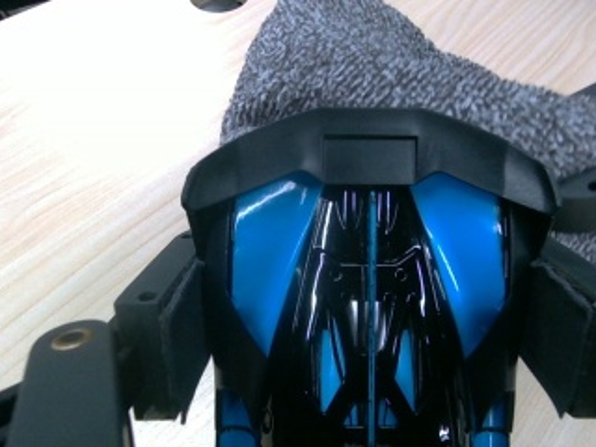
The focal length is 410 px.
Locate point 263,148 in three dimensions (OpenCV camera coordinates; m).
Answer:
(-0.006, -0.013, 0.073)

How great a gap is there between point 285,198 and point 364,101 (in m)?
0.055

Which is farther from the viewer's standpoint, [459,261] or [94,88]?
[94,88]

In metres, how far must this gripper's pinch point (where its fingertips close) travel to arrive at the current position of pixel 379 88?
0.047

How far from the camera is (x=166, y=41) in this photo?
314 millimetres

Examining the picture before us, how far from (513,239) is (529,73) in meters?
0.295

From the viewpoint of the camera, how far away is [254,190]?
0.241 feet

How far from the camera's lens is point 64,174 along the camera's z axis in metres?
0.250

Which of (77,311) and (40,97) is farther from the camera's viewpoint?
(40,97)

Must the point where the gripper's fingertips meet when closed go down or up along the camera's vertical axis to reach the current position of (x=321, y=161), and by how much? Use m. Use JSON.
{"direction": "up", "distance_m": 0.019}

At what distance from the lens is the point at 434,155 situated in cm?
7.3

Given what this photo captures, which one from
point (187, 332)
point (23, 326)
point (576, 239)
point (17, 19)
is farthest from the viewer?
point (17, 19)

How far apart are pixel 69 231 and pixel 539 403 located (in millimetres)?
259

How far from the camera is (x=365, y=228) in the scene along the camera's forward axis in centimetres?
7.6

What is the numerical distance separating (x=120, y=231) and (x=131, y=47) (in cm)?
16.0

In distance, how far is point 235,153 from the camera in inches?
2.86

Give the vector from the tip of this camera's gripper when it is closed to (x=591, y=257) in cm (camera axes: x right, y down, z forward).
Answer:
(7.4, 0.3, 0.6)

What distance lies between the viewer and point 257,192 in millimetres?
74

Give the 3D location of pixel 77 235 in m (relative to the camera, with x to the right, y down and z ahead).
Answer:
(-0.122, 0.007, 0.230)

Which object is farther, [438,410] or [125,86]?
[125,86]

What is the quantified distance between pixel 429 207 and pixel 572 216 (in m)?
0.058

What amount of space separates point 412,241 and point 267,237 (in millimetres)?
27

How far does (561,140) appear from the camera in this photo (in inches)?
4.01

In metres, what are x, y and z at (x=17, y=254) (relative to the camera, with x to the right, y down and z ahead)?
(-0.150, 0.017, 0.224)

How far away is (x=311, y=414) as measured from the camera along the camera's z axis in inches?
2.93

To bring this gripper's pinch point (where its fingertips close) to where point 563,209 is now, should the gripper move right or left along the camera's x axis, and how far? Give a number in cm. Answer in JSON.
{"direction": "right", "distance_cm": 5.6}

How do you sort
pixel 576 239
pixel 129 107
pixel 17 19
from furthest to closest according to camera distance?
pixel 17 19
pixel 129 107
pixel 576 239
